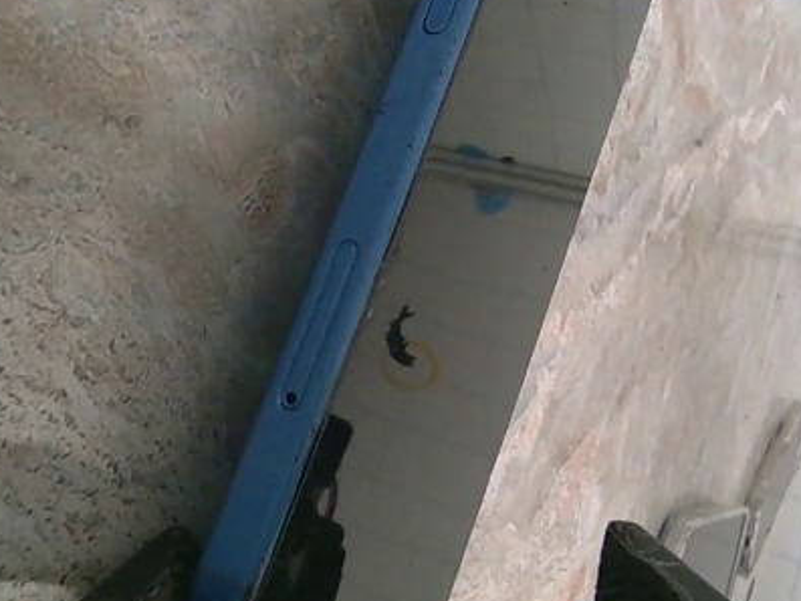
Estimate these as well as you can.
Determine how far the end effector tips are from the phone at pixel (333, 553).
Roughly 17mm
